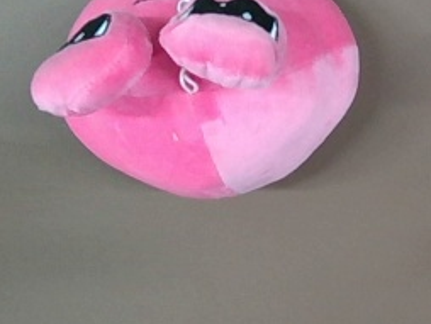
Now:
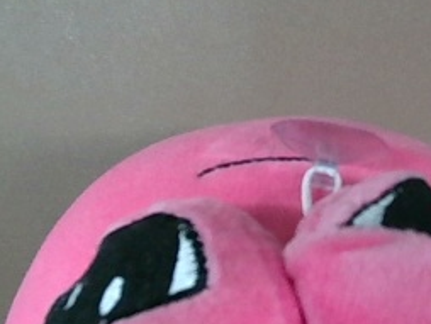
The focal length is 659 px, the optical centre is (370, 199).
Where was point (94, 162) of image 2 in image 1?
out of view
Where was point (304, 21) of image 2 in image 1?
out of view
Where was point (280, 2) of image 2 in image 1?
out of view
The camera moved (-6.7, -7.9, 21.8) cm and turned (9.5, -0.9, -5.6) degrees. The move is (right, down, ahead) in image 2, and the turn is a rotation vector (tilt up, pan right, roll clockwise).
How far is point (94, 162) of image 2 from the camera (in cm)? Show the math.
Match in image 1: out of view, so can't triangulate
Depth by eye ≈ 27.4 cm
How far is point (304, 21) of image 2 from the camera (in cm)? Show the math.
Match in image 1: out of view, so can't triangulate
Depth by eye ≈ 26.5 cm
